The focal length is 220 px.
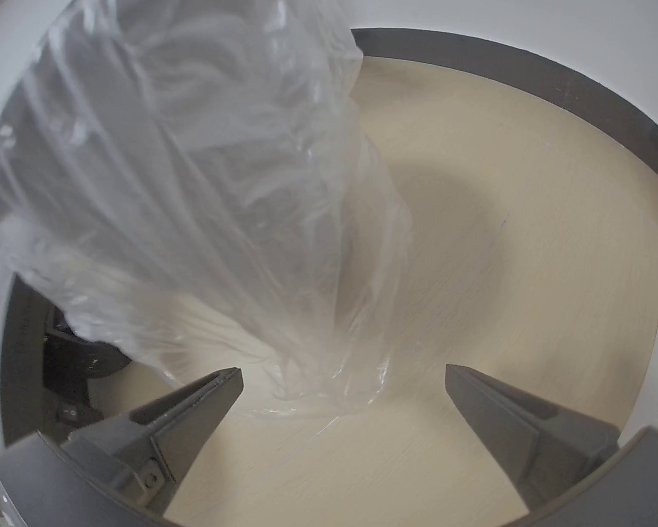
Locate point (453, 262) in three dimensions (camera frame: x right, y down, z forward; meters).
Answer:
(0.129, -0.001, 0.208)

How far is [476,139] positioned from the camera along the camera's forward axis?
0.886 feet

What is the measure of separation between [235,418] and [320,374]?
0.11m

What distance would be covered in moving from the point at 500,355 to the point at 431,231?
0.14m

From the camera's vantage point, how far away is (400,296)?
8.29 inches

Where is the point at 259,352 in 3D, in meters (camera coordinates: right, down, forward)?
(-0.073, 0.093, 0.218)

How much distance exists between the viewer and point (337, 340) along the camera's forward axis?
0.21 metres

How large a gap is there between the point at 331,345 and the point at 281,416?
0.09 meters

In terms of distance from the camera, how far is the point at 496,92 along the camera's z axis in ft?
1.04

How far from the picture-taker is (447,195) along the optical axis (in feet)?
0.80

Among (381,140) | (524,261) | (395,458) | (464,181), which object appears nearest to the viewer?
(395,458)

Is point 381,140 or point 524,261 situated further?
point 381,140

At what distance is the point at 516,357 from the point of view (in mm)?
151

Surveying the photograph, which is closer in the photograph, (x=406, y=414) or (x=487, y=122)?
(x=406, y=414)

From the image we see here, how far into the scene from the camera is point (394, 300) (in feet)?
0.69

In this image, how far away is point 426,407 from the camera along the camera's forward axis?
0.16m

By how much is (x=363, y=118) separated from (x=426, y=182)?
19.9 cm

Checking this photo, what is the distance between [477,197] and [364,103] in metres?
0.31

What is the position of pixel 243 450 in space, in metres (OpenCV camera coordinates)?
(-0.090, 0.191, 0.178)

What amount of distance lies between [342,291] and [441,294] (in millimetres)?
99

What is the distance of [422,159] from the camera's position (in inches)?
10.99

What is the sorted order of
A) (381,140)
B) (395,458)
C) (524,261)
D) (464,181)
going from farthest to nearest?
(381,140)
(464,181)
(524,261)
(395,458)
